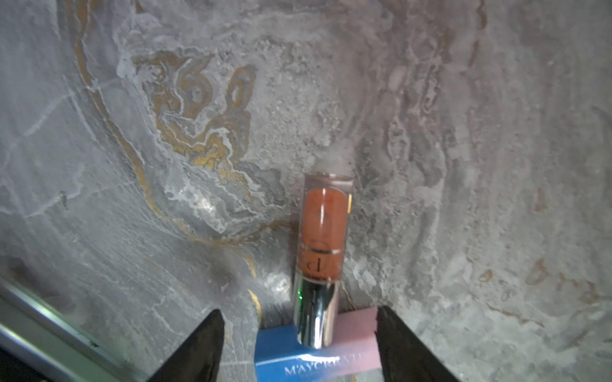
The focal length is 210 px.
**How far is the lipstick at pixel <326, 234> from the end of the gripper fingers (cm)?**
~3.7 centimetres

